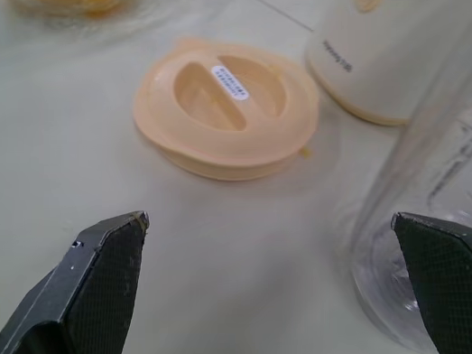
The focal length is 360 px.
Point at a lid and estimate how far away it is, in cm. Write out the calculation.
Pixel: (228, 110)
Endpoints: (139, 89), (312, 132)
Size in pixels = √((312 - 139)² + (132 - 89)²) = 178 px
Physical size ≈ 12.6 cm
Distance from the camera = focal length · physical size / size in pixels = 360 · 12.6 / 178 = 25.5 cm
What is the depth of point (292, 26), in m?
0.359
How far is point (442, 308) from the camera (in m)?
0.078
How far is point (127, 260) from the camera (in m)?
0.086
